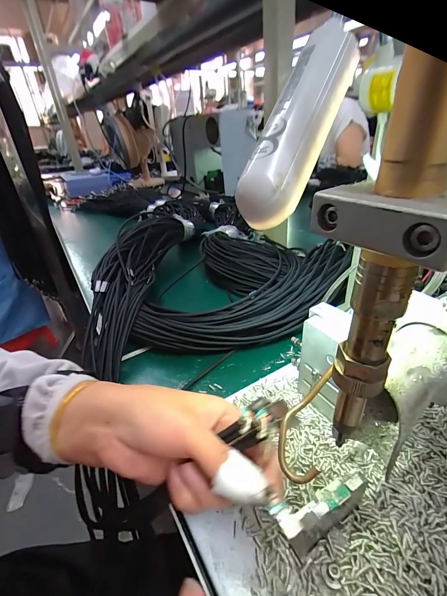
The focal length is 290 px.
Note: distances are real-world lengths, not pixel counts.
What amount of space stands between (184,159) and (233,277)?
2.979 ft

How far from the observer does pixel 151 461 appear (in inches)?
7.15

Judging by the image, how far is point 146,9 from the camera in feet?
2.218

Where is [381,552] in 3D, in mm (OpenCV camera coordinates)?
(91, 146, 164)

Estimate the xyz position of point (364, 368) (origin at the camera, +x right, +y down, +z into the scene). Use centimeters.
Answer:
(5.2, 2.6, 10.6)

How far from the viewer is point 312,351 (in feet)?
0.767

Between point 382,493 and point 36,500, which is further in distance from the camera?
point 36,500

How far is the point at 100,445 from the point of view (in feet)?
0.596

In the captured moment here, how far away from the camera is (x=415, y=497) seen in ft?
0.612

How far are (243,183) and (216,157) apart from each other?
3.476 feet

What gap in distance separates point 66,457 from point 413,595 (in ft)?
0.719

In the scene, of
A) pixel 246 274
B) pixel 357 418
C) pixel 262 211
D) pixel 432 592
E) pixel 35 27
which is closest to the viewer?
pixel 262 211

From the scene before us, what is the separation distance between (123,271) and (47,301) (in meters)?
1.102

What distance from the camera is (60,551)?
33.2 cm

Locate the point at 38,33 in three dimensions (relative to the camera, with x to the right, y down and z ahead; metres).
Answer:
(-1.174, -1.675, 1.818)

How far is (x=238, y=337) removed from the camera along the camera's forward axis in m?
0.322

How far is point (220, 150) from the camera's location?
101.4cm

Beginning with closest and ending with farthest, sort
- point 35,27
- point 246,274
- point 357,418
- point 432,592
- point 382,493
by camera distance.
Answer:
point 357,418, point 432,592, point 382,493, point 246,274, point 35,27

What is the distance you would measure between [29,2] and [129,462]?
262.5 cm

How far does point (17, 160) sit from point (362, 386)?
1.046m

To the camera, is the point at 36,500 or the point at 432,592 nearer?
the point at 432,592

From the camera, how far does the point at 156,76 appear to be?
1.056m

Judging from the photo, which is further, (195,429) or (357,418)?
(195,429)
